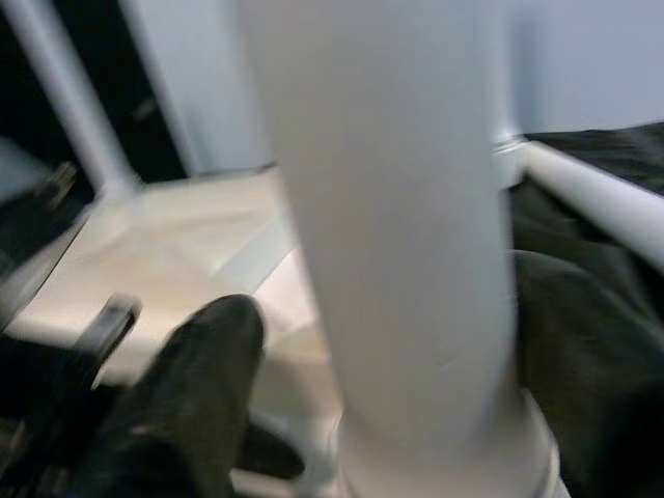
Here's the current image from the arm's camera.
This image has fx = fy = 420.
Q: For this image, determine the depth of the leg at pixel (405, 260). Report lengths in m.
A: It's 0.065m away.
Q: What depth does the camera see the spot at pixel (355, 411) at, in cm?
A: Around 8.2cm.
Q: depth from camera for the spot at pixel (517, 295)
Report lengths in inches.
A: 3.0in or so.
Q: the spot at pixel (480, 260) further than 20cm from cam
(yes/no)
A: No
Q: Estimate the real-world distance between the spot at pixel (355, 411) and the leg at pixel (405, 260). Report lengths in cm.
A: roughly 3.5cm
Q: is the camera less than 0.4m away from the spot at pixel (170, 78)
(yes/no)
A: No
